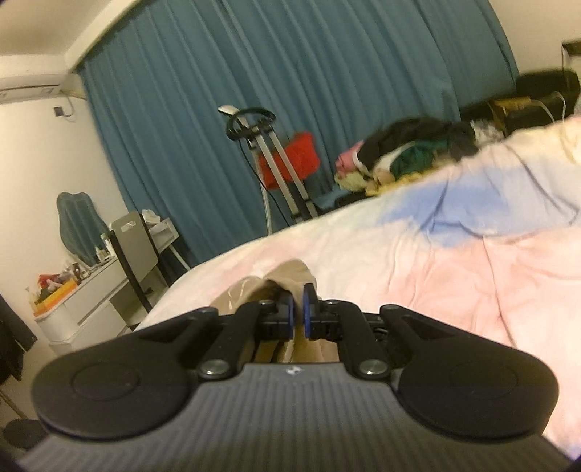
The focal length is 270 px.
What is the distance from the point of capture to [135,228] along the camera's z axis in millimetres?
1306

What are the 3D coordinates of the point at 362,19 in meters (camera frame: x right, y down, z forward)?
(0.396, -1.211, 1.204)

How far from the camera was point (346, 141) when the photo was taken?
1522 millimetres

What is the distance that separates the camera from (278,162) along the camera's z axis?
4.223 feet

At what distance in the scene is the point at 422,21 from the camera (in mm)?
1123

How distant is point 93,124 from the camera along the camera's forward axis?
1.637 meters

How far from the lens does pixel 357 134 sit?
1.500 m

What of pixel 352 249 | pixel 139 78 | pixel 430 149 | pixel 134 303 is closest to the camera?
pixel 352 249

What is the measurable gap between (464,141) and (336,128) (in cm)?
75.3

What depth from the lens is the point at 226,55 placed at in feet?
4.575

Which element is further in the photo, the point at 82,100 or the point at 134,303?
the point at 82,100

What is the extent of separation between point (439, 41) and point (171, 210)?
2.120 meters

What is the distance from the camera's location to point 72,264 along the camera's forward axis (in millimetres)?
1152

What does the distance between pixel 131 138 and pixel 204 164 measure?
662 mm

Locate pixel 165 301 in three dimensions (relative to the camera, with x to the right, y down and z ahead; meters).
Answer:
(-0.337, 0.199, 0.625)

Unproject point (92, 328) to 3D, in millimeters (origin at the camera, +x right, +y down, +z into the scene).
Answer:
(-938, 479, 917)

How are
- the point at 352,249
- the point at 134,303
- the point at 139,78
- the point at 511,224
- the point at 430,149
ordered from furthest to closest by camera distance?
the point at 139,78, the point at 134,303, the point at 430,149, the point at 352,249, the point at 511,224

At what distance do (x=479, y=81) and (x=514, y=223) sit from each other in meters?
1.513

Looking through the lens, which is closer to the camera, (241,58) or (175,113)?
(241,58)

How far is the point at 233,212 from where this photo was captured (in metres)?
1.762

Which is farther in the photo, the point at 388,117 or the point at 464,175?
the point at 388,117

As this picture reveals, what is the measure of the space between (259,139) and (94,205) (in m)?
1.355

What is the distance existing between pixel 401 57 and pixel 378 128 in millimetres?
467
